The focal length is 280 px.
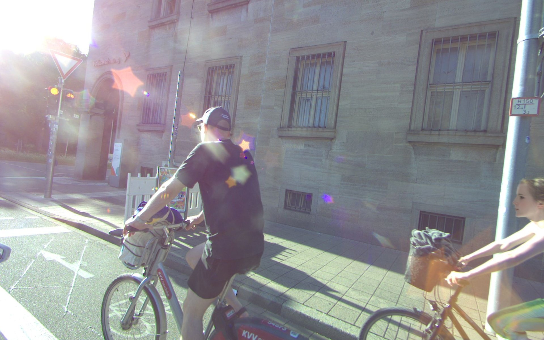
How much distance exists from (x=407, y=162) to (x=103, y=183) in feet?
40.8

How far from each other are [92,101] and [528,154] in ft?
52.4

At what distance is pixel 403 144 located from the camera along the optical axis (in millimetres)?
6289

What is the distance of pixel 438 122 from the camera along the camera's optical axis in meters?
6.23

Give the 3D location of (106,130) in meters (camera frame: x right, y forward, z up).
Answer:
(-8.64, 14.49, 2.37)

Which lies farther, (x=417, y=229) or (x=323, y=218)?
(x=323, y=218)

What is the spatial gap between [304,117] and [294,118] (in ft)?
1.01

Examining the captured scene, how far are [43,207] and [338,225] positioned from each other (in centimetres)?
761

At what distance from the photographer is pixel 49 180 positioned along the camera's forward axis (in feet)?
40.4

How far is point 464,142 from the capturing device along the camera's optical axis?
562 centimetres

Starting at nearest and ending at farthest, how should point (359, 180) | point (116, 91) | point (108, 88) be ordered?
point (359, 180) → point (108, 88) → point (116, 91)

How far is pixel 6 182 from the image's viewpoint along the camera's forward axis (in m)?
10.5

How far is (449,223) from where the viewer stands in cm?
589

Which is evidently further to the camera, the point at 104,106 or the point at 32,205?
the point at 104,106

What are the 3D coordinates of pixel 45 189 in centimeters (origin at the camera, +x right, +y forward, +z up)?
(-800, 984, -42)

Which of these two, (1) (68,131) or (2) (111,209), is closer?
(2) (111,209)

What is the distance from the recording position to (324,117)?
7.63m

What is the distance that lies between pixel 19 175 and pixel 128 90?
7476mm

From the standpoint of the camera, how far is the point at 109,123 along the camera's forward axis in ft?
47.8

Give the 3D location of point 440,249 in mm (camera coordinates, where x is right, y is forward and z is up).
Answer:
(3470, 5799, -1428)

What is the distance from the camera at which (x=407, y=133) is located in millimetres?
6260

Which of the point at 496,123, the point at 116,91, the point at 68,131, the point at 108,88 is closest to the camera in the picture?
the point at 496,123

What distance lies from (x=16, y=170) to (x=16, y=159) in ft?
20.1
